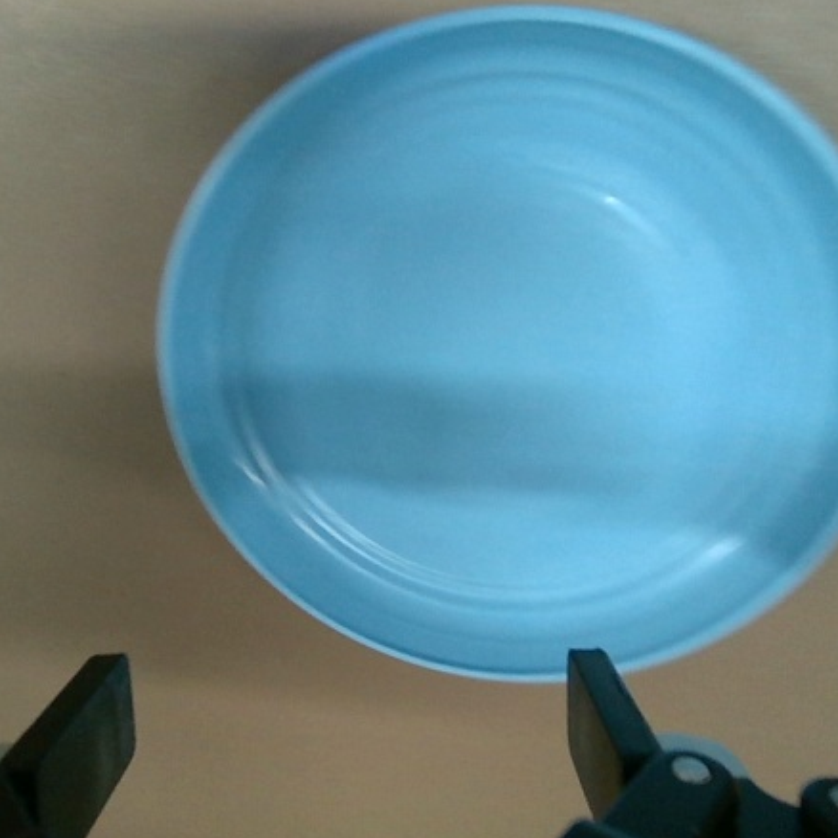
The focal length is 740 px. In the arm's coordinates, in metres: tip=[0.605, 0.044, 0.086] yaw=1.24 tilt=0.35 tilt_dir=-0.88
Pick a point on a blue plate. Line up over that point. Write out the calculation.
Blue plate: at (534, 312)
Where the gripper would land: (411, 474)
Offset right in the picture ≈ 0.036 m
Offset up in the picture ≈ 0.056 m
Picture right, in the arm's axes = (cos(yaw), sin(yaw)) = (cos(1.24), sin(1.24)) = (0.325, 0.946)
Picture up, in the arm's axes = (-sin(yaw), cos(yaw)) = (-0.946, 0.325)
Move = offset right × picture right + offset up × picture up = 0.036 × (0.325, 0.946) + 0.056 × (-0.946, 0.325) = (-0.041, 0.052) m
New position = tip + move = (0.605, 0.044) + (-0.041, 0.052) = (0.564, 0.096) m
Length of the move = √((-0.041)² + 0.052²) = 0.066 m
Lined up before moving (within 0.02 m)? 0.066 ≥ 0.02, so no
